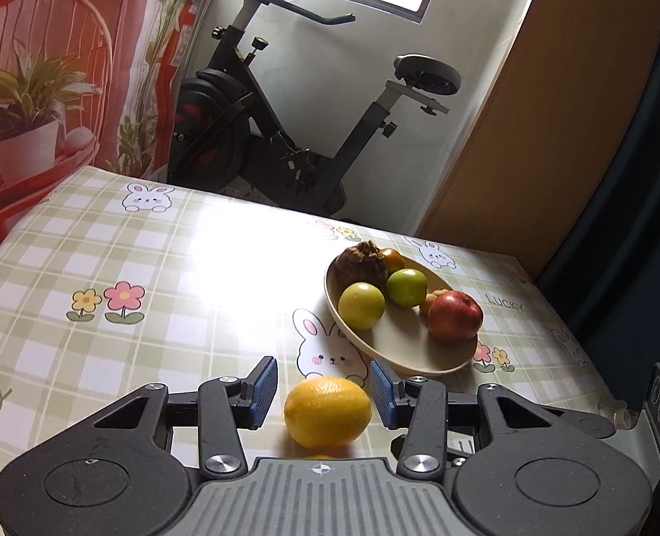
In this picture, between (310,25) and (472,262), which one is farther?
(310,25)

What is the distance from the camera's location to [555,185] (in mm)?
602

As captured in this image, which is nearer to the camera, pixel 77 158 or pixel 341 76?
pixel 77 158

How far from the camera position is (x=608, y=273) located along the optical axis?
529 mm

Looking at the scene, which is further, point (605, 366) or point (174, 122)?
point (174, 122)

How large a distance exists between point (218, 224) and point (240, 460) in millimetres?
391

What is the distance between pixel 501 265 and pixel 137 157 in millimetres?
987

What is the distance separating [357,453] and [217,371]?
13.2cm

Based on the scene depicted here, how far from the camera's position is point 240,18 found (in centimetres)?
87.8

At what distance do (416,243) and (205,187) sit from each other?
939 mm

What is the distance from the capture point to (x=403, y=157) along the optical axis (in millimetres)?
1304

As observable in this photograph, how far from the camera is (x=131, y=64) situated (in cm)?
57.0

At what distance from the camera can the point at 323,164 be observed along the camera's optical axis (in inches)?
42.88

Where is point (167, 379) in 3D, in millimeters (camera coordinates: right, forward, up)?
(-128, 233, -87)

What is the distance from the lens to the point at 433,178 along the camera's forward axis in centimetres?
122.6

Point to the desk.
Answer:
[149,269]

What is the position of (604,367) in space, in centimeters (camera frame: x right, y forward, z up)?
(53.5, 46.9, -18.3)

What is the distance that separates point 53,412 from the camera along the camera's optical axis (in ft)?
0.546

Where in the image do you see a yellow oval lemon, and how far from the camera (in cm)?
(327, 411), 20.9 cm

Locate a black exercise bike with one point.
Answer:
(284, 130)
